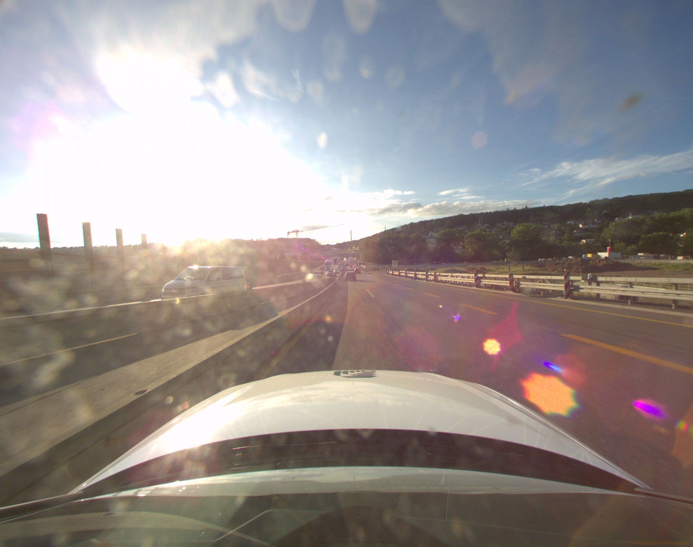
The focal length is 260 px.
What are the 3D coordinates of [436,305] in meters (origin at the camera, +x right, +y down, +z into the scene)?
(3.81, 1.46, 11.61)

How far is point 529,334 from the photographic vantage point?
605 centimetres

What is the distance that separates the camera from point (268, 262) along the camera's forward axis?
62741mm

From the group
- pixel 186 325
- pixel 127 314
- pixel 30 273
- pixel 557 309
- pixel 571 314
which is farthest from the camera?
pixel 30 273

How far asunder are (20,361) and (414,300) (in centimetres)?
1296

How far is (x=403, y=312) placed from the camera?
389 inches

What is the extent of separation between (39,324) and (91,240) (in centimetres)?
2378

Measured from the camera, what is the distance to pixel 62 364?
4548 mm

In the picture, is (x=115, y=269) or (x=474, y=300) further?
(x=115, y=269)

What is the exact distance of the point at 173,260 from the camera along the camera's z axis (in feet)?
109

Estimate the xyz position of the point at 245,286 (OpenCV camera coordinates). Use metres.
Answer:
(-6.45, 0.86, 15.80)

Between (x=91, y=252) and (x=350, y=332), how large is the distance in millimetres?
27208

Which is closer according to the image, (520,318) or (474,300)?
(520,318)

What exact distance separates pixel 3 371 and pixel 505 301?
1551 cm

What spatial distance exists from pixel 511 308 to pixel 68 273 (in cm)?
3008

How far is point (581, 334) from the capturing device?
597 centimetres

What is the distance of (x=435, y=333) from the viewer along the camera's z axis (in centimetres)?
643

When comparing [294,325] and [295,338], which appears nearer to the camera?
[295,338]

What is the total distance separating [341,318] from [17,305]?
15.1m

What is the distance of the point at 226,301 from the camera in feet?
33.9

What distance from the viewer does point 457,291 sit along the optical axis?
742 inches

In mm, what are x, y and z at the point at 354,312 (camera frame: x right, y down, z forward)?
(110, 1533, 9853)

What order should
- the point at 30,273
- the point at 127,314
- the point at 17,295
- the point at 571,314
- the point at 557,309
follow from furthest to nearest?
the point at 30,273 → the point at 17,295 → the point at 557,309 → the point at 571,314 → the point at 127,314
